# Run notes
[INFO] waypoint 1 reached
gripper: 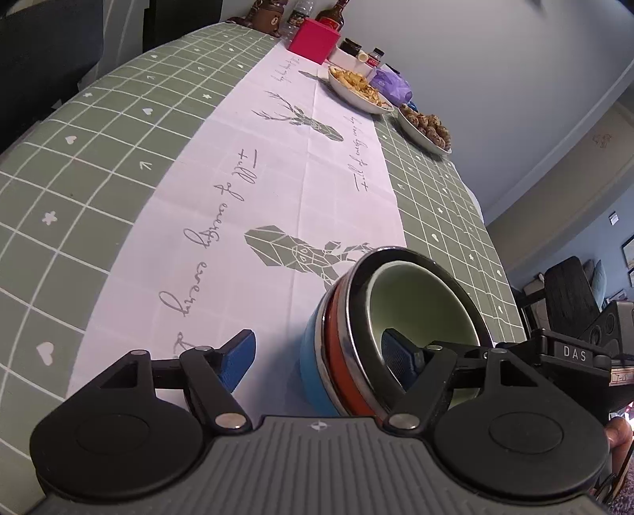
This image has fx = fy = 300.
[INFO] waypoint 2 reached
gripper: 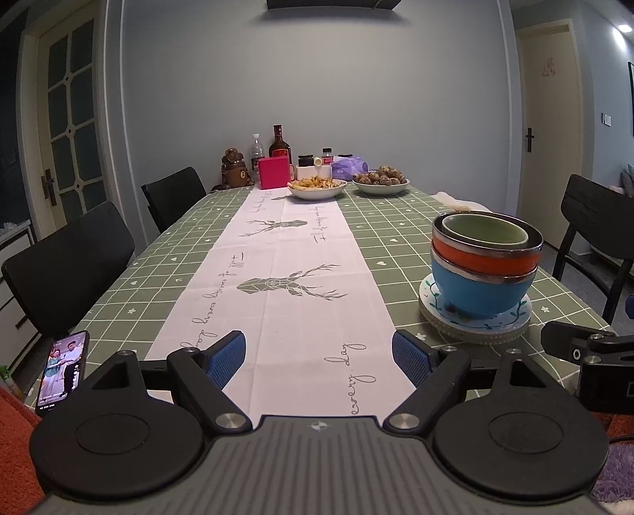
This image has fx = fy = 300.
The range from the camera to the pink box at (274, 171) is 1086 millimetres.
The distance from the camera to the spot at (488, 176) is 1412 millimetres.
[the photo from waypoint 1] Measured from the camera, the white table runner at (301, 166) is 358 millimetres away.
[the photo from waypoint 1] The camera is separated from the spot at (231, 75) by 431 millimetres.
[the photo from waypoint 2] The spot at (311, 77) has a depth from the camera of 1148 millimetres.
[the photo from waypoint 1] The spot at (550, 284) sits 818 millimetres from the camera.
